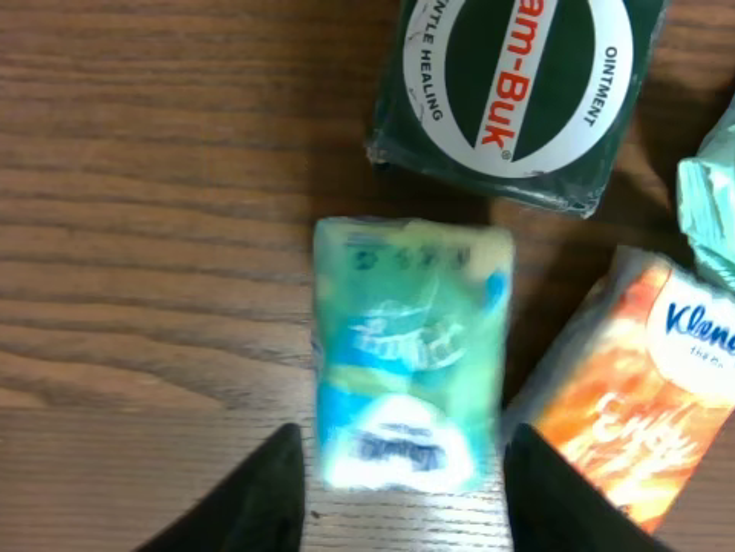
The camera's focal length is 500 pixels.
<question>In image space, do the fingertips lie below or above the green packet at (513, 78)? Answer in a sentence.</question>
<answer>The fingertips appear below the green packet at (513, 78) in the image.</answer>
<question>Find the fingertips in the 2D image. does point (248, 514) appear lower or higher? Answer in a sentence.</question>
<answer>Point (248, 514) is lower in the 2D image.</answer>
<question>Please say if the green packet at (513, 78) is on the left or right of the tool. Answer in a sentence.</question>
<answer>Compared with the jaws, the green packet at (513, 78) is off to the right.</answer>
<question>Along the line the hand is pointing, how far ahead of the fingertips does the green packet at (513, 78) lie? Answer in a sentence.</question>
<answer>In the gripper's forward direction, the gap from the tips to the green packet at (513, 78) measures 58 mm.</answer>
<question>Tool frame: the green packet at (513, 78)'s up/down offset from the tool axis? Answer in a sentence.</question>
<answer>The up/down offset of the green packet at (513, 78) from the tool axis, in the tool frame, is 62 mm up.</answer>
